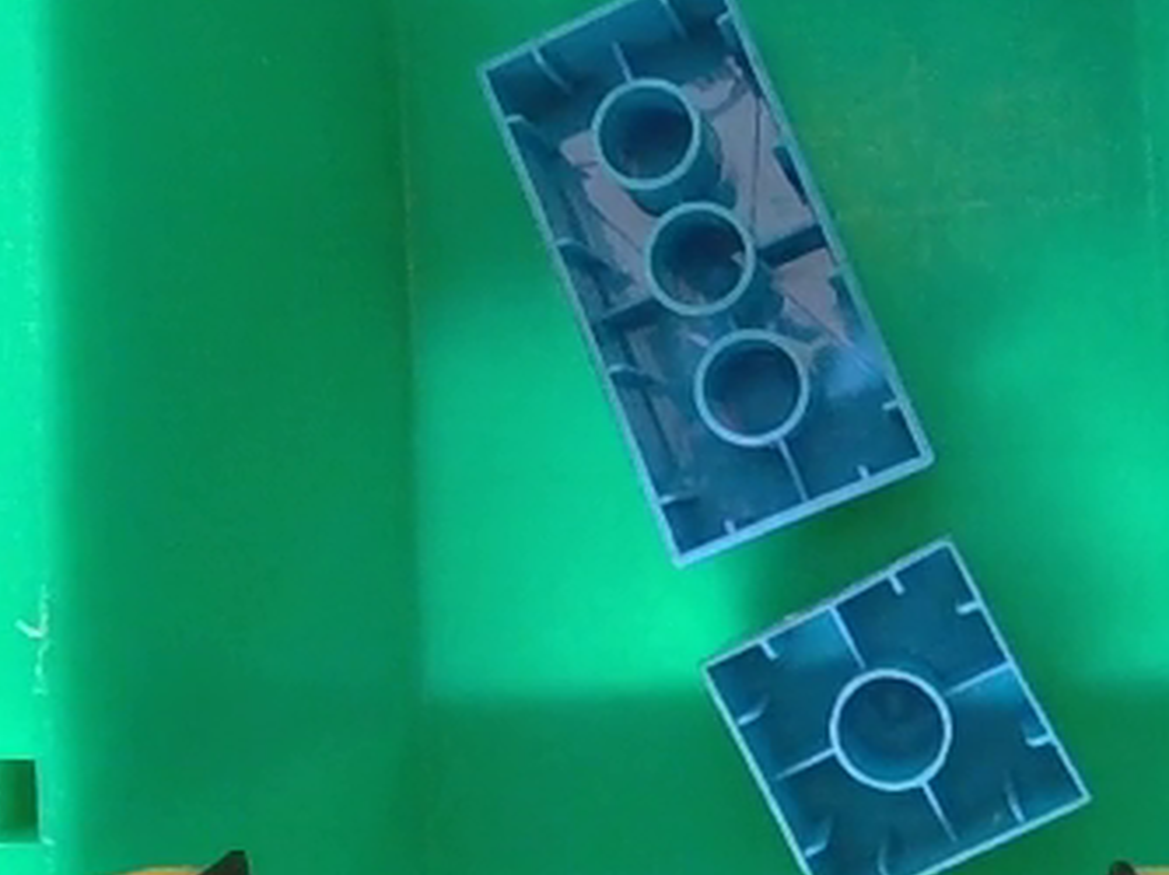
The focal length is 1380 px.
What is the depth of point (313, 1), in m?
0.163
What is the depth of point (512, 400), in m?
0.183
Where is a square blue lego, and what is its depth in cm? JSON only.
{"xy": [904, 750], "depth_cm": 15.1}
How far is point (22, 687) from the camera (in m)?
0.110
